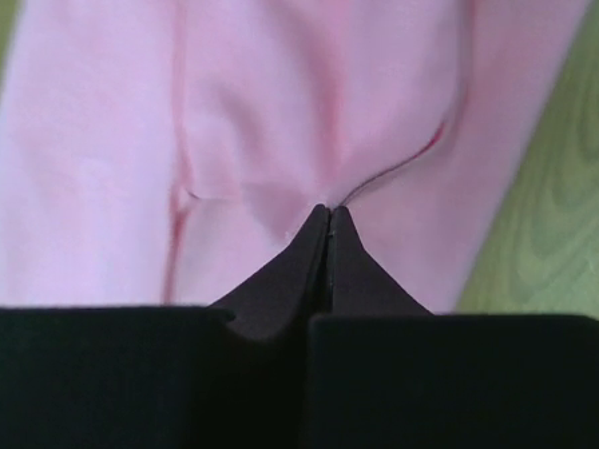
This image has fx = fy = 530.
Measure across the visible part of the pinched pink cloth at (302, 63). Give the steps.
Real size ≈ 21.6 cm
Edges: (6, 61), (557, 66)
Size in pixels = √((557 − 6)² + (66 − 61)²) = 551 px
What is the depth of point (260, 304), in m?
0.079
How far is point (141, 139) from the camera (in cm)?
20.9
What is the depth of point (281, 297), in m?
0.082
